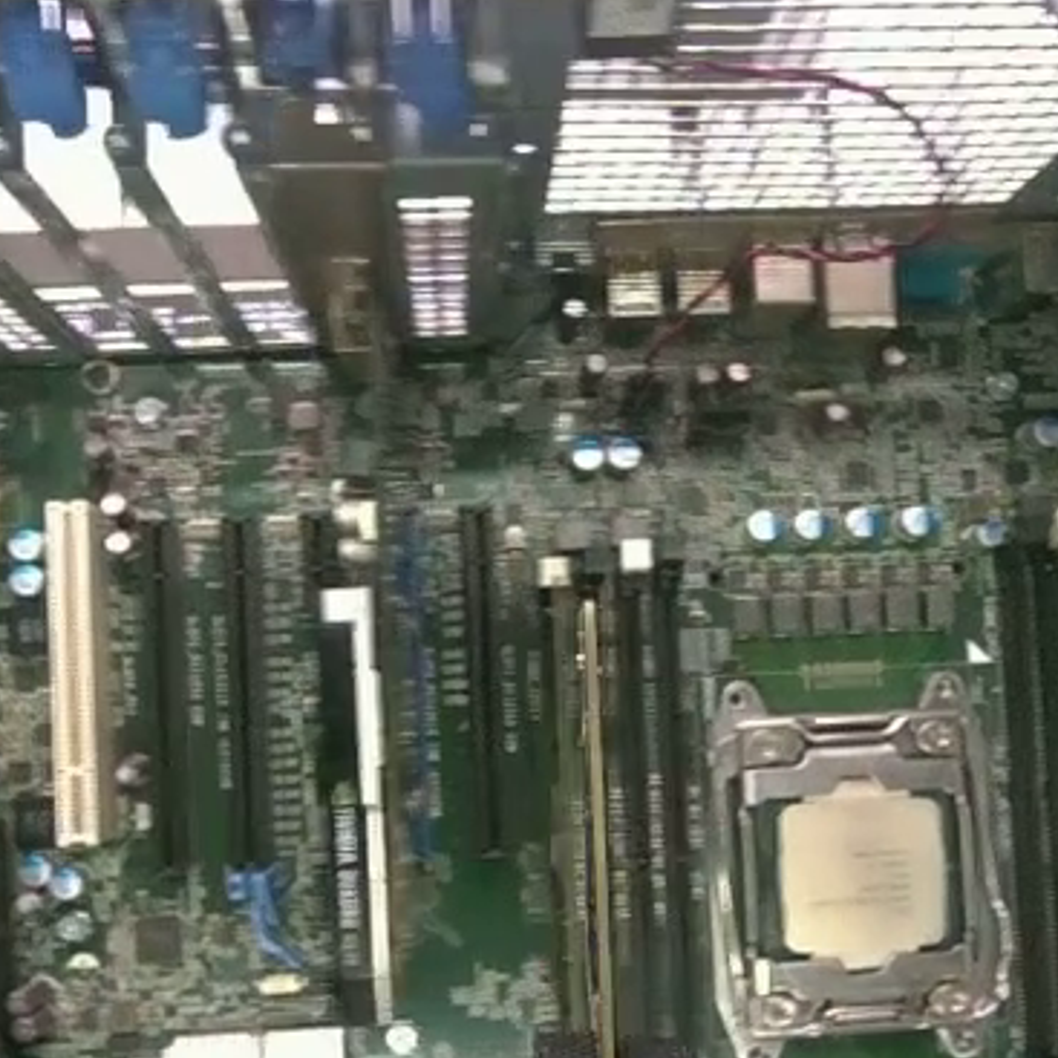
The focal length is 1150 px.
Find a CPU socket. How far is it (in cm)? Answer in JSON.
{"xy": [857, 906], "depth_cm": 29.7}
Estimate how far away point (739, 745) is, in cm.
30.1
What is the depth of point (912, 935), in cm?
29.7
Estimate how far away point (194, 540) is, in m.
0.298
